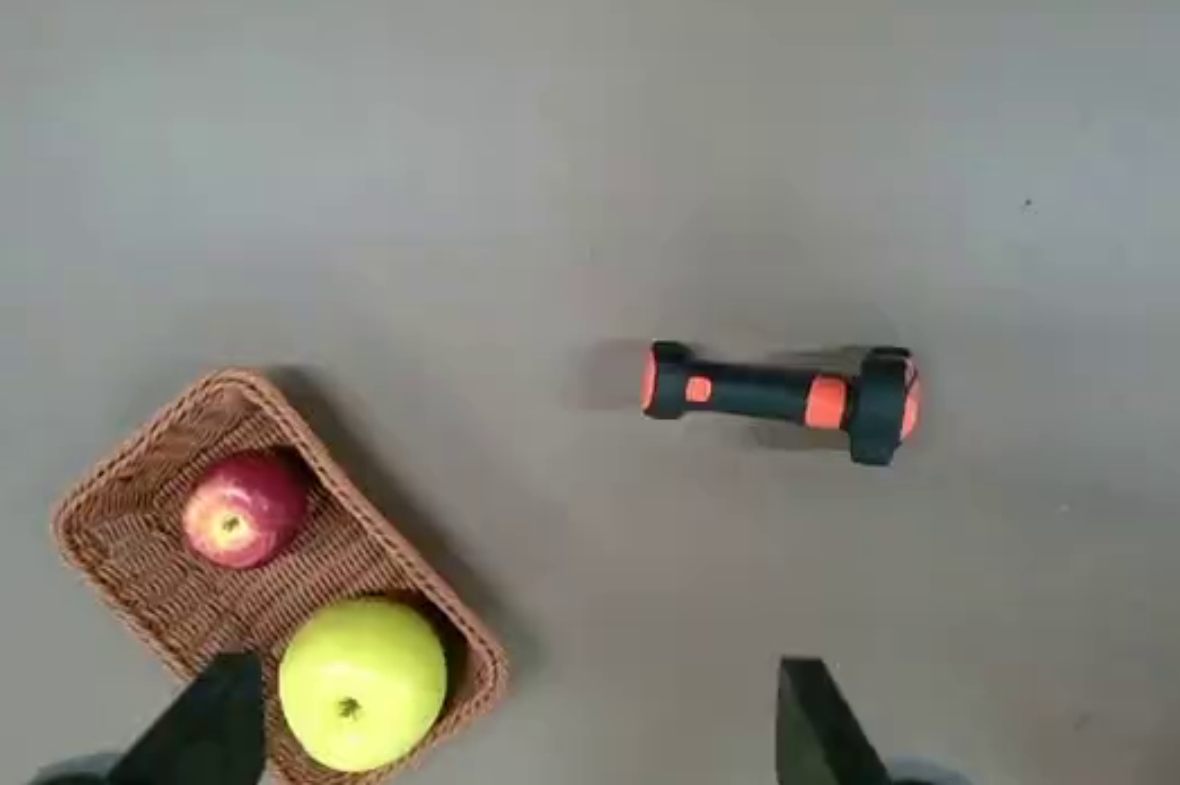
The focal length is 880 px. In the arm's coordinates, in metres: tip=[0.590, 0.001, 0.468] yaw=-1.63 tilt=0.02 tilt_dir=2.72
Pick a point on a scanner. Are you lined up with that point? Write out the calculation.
Scanner: pixel (779, 395)
Spot straight below the gripper: (576, 362)
Error right in the image ~ 0.129 m
Error up in the image ~ -0.013 m
Image right, in the arm's axes = (cos(yaw), sin(yaw)) = (cos(-1.63), sin(-1.63)) = (-0.059, -0.998)
Image up, in the arm's axes = (-sin(yaw), cos(yaw)) = (0.998, -0.059)
Move = error right * image right + error up * image up = 0.129 * (-0.059, -0.998) + (-0.013) * (0.998, -0.059) = (-0.021, -0.128) m
New position = tip + move = (0.590, 0.001) + (-0.021, -0.128) = (0.569, -0.127) m
Length of the move = sqrt((-0.021)**2 + (-0.128)**2) = 0.130 m
Lined up (within 0.02 m)? 0.130 >= 0.02, so no
